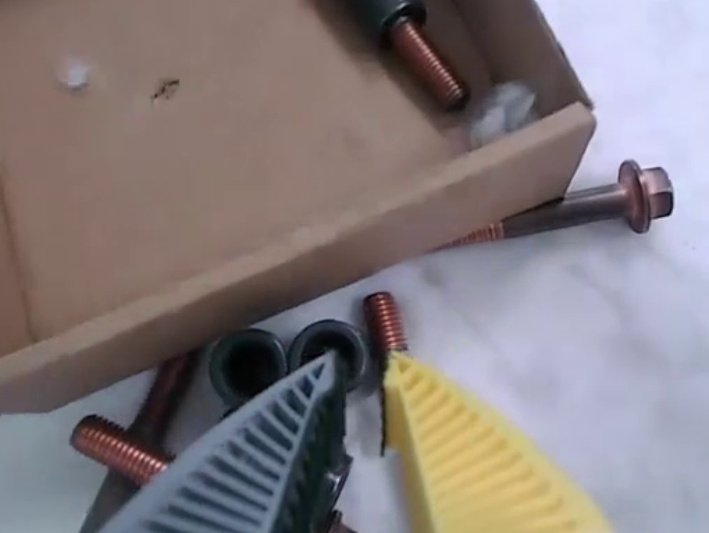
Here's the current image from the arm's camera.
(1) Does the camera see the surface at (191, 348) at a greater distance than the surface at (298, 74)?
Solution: nope
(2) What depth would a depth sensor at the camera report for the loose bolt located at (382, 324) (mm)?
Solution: 164mm
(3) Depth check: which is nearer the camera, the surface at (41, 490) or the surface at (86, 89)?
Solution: the surface at (41, 490)
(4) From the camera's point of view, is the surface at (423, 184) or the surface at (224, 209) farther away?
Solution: the surface at (224, 209)
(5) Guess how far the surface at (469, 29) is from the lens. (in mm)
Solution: 192mm
